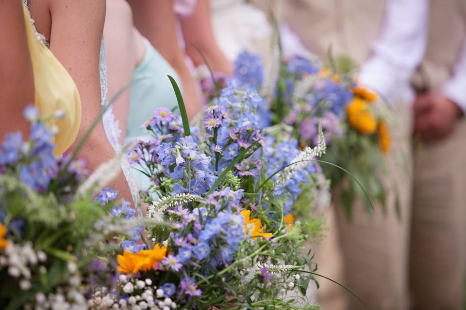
the long grass blade at [324, 162] depth (from camera): 1.28 m
